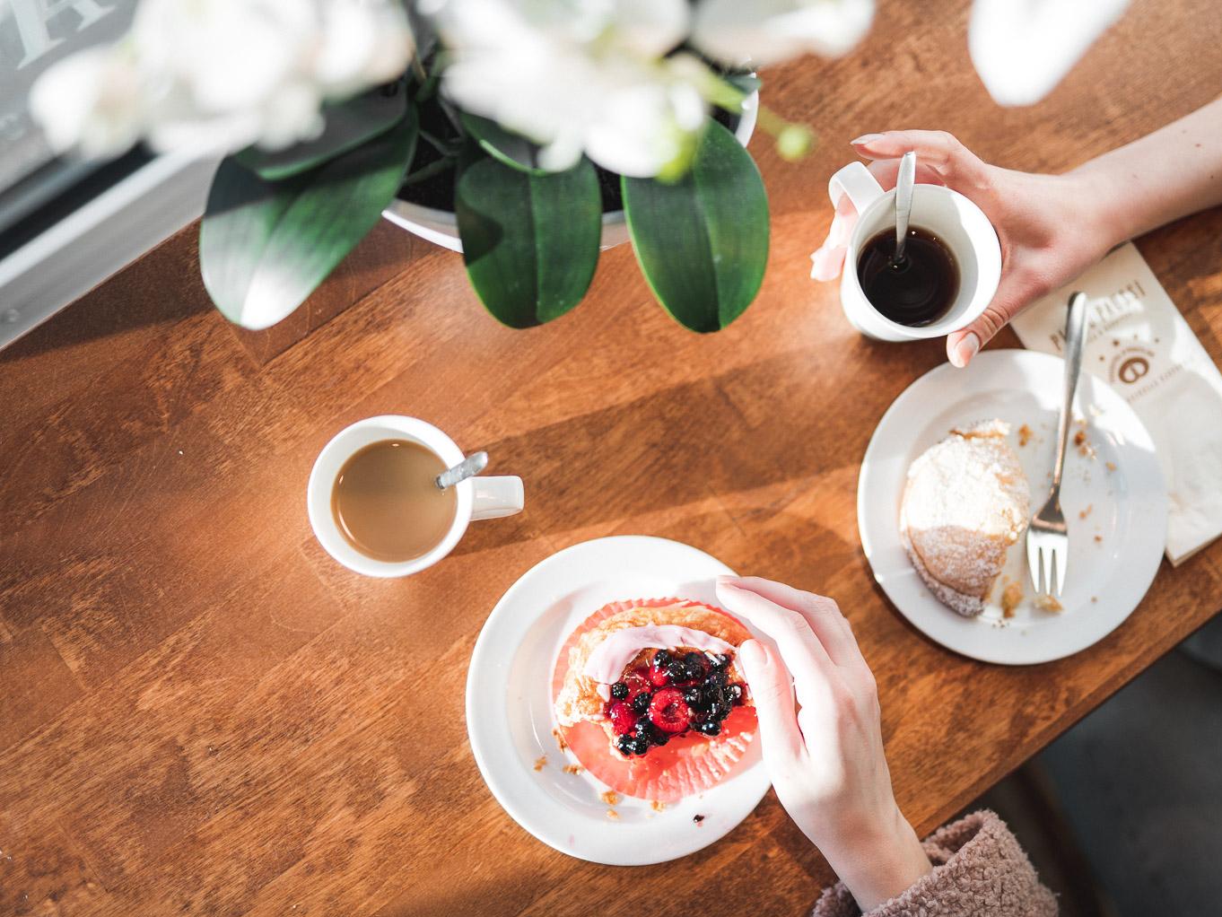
**longest dimension the silver fork
Tell me briefly.**
Along its longest axis, the silver fork measures 166 mm.

**longest dimension the white flower pot
Use a full sentence.**
Along its longest axis, the white flower pot measures 140 mm.

**Would you mind estimating how wide the cup of coffee with milk located at 400,495 is? Use a full sentence.**
A grasp on the cup of coffee with milk located at 400,495 requires a jaw opening of about 82 mm.

